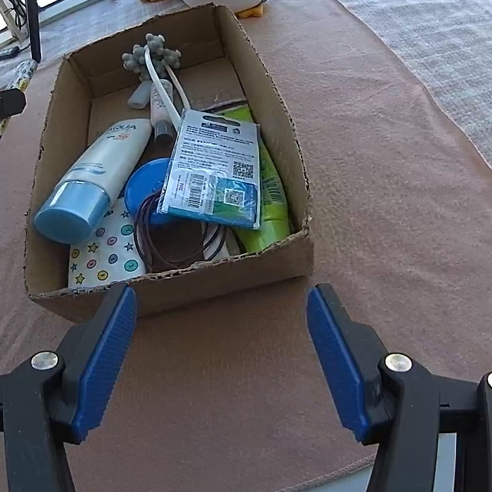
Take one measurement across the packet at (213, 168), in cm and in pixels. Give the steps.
Real size ≈ 5.7 cm
Edge pixels: (171, 160), (260, 177)
Size in the image = √((260 - 171)² + (177 - 160)²) = 91 px
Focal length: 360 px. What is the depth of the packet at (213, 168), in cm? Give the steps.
Depth = focal length · real size / size in the image = 360 · 5.7 / 91 = 22.5 cm
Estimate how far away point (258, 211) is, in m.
0.209
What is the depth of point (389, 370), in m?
0.070
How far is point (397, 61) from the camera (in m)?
0.310
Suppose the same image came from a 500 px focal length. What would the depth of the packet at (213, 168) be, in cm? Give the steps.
Depth = focal length · real size / size in the image = 500 · 5.7 / 91 = 31.3 cm
